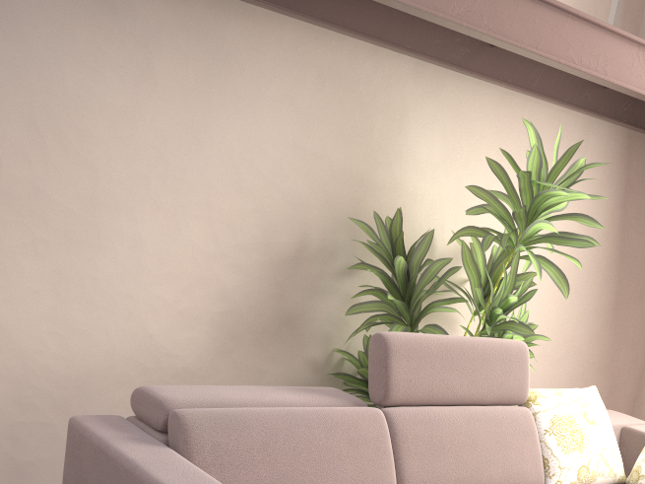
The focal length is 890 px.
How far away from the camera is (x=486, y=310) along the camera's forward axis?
12.1ft

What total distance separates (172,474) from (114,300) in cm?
131

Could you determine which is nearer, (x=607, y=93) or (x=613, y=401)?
(x=607, y=93)

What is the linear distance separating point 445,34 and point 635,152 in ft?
5.22

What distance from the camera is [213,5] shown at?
3.62 meters

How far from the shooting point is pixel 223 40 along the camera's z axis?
3660 millimetres

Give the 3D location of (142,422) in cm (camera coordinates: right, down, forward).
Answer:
(-57, 57, 281)

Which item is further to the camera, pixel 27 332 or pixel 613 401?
pixel 613 401

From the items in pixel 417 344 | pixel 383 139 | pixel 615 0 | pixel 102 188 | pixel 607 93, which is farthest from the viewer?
pixel 607 93

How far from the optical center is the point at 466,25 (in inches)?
133

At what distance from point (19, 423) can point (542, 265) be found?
2.21m

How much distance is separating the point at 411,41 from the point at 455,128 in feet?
1.54

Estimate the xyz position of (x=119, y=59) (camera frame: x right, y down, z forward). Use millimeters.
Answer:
(-714, -622, 3438)

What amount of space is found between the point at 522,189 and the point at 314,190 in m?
0.88

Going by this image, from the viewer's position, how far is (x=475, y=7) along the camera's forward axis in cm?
342

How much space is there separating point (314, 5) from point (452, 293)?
59.6 inches

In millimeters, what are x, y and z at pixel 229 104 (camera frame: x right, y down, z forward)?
(-355, -513, 3706)

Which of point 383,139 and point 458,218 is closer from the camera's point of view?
point 383,139

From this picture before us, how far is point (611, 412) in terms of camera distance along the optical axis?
14.0ft

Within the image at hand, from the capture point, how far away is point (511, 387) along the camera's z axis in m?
3.48

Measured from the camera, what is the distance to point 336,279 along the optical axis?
4.10 meters

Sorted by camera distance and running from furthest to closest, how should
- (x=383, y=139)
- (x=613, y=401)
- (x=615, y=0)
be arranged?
(x=613, y=401), (x=383, y=139), (x=615, y=0)

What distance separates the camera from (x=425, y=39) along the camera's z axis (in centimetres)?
420
